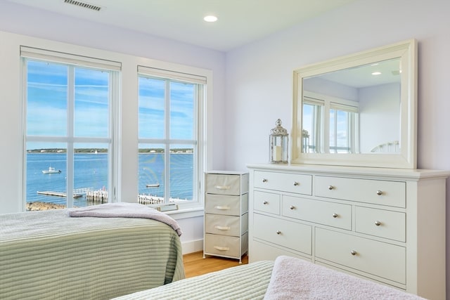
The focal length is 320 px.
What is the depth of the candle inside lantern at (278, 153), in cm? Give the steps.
Endpoints: (278, 145), (278, 161)
Real size ≈ 16.4 cm
Size in the image = 161 − 145 = 16 px
Distance = focal length × real size / size in the image = 320 × 16.4 / 16 = 328.0 cm
